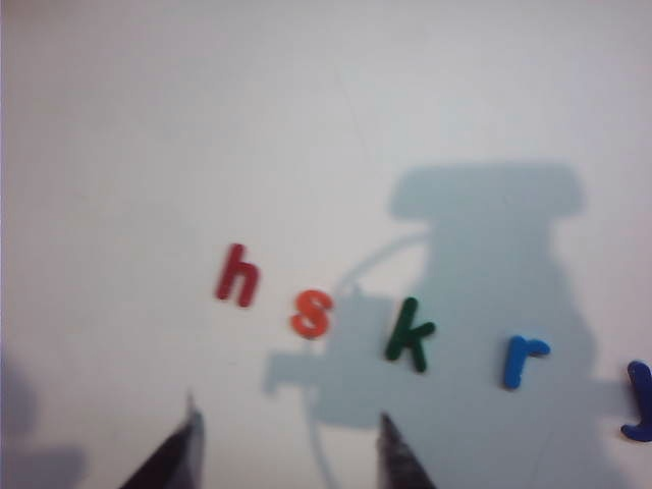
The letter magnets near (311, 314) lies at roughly 24.1 cm from the camera.
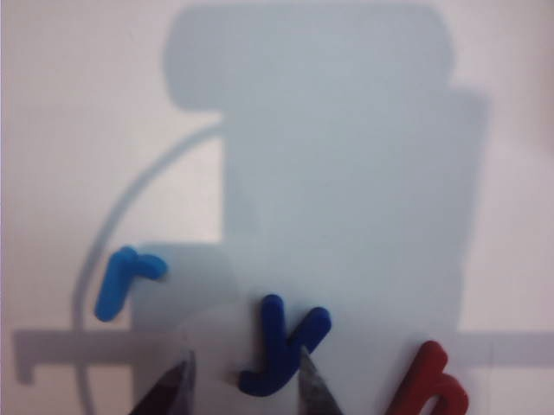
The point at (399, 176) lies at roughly 11.9 cm from the camera.
